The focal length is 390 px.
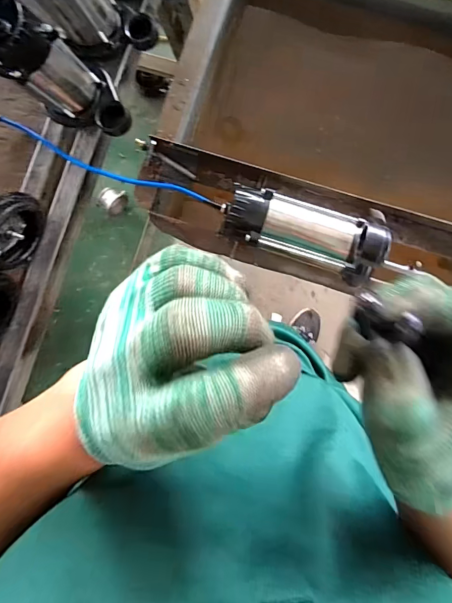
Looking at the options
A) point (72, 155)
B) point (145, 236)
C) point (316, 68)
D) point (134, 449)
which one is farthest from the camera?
point (145, 236)

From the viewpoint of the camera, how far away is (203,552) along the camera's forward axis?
24.4 cm

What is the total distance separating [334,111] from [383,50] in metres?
0.169

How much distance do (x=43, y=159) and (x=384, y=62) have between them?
2.378 feet

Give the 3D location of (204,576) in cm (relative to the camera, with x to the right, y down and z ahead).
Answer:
(-0.8, 12.8, 23.3)

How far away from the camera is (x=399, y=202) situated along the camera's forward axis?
0.885m

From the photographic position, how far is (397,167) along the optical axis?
858 millimetres

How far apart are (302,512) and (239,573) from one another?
0.197ft

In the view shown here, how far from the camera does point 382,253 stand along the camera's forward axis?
474mm

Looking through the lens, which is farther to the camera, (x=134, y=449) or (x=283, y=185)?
(x=283, y=185)

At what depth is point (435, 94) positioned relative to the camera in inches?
28.91

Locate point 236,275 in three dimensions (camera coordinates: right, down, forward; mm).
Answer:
(7, -18, 215)

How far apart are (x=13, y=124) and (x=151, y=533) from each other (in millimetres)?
689

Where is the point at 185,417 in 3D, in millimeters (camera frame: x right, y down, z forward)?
(-13, 37, 154)

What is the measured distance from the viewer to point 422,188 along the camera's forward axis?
0.845 m

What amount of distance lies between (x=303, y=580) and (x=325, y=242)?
408mm

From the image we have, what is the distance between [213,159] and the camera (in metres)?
0.631

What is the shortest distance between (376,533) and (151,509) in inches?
5.58

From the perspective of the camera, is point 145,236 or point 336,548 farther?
point 145,236

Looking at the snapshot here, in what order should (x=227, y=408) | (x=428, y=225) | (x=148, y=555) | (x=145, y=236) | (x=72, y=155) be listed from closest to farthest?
1. (x=227, y=408)
2. (x=148, y=555)
3. (x=428, y=225)
4. (x=72, y=155)
5. (x=145, y=236)

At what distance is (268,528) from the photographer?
26.3cm

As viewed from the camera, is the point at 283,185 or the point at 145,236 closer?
the point at 283,185

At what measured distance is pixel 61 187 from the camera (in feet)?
2.203
